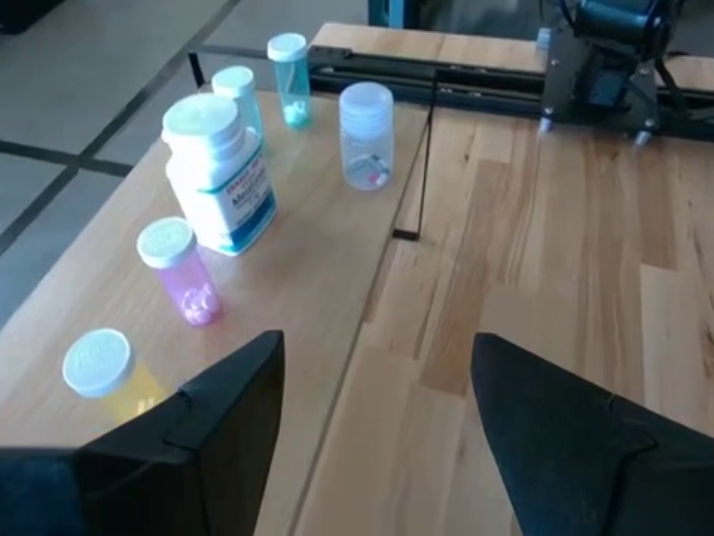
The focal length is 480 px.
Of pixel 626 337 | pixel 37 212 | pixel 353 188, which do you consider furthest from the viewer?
pixel 37 212

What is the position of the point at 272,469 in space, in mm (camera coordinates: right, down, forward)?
(-37, 90, 212)

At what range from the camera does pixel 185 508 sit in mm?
53

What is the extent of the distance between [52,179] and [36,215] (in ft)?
0.621

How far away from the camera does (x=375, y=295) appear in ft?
1.449

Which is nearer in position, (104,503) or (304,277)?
(104,503)

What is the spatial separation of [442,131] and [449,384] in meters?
0.324

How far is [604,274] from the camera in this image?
0.444 metres

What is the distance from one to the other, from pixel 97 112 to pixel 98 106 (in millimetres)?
41

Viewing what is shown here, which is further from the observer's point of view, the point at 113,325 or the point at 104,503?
the point at 113,325

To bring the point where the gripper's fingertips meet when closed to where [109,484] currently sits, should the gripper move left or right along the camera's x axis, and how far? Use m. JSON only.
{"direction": "left", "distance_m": 0.027}

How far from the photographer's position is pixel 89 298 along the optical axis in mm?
275

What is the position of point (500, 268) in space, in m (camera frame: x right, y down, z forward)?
(0.134, 0.001, 0.454)

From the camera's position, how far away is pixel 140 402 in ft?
0.662

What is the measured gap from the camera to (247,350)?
0.092 meters

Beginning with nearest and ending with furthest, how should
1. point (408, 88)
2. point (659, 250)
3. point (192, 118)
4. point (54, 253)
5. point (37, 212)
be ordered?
point (192, 118), point (659, 250), point (408, 88), point (54, 253), point (37, 212)

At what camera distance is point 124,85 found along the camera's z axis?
86.15 inches

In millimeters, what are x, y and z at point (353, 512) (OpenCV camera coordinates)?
(-3, 171, 333)

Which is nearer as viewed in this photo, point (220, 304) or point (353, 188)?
point (220, 304)

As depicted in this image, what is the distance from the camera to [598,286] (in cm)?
43.7

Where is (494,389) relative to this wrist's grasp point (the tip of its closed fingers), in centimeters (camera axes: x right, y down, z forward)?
(2.0, 0.4, -1.5)

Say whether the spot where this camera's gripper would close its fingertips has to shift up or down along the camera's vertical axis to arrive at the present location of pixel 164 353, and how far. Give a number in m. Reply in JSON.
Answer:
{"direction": "down", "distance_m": 0.025}

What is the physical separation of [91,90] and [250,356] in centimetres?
256.0

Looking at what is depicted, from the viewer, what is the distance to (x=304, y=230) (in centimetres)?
29.7

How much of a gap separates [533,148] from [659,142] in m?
0.141

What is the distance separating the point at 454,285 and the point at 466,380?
0.093 m

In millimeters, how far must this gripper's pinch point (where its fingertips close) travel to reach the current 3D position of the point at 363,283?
161
